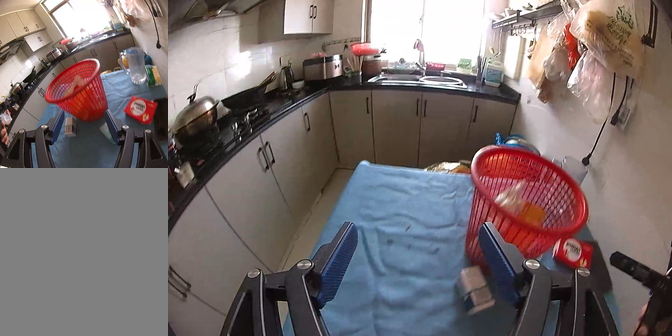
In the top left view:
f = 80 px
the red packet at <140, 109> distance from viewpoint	20.8 centimeters.
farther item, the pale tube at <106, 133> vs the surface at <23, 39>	The surface at <23, 39>.
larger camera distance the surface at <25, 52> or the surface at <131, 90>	The surface at <25, 52>.
